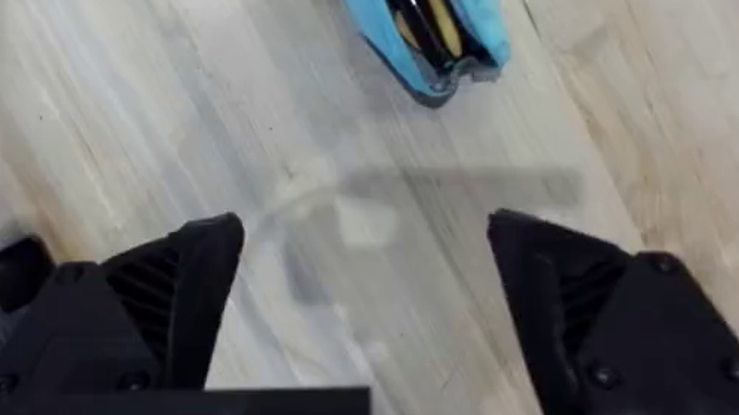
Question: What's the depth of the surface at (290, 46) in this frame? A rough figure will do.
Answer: approx. 40cm

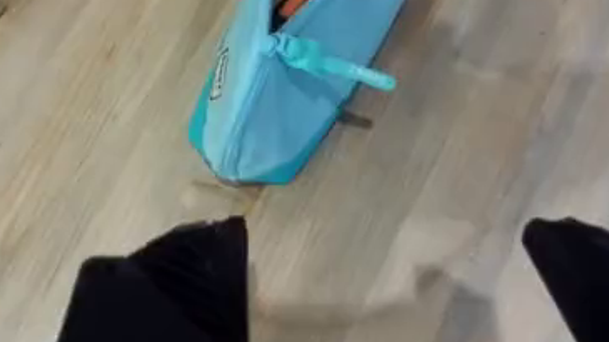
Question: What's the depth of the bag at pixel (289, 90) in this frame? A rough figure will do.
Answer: approx. 35cm

